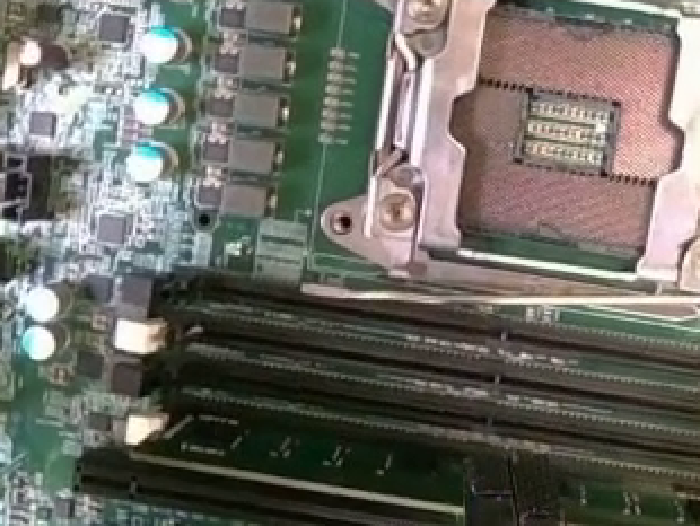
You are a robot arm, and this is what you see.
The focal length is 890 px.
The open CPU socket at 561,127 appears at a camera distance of 19.3cm.
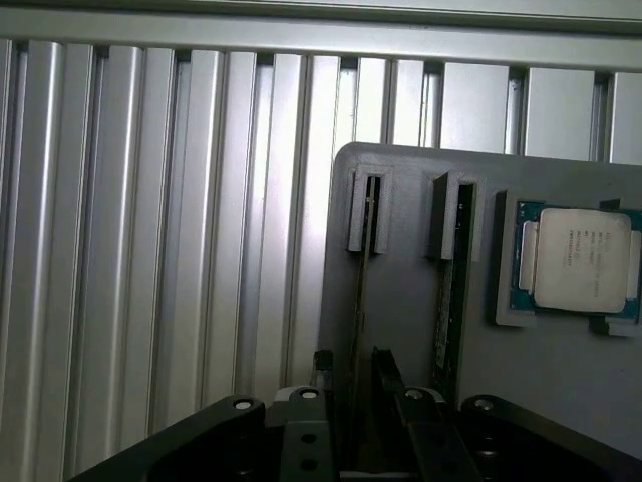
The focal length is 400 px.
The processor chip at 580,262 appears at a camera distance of 16.1cm.
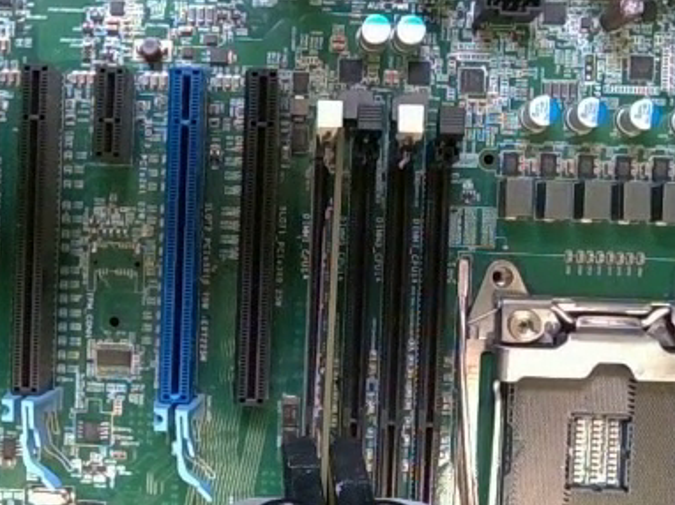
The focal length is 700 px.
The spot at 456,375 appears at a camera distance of 19.3cm.
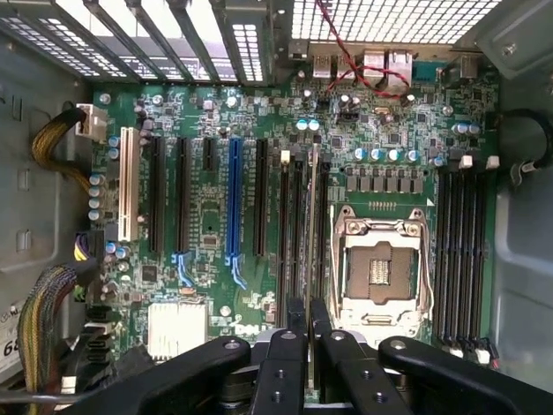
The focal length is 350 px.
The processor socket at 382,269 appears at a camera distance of 27.1cm.
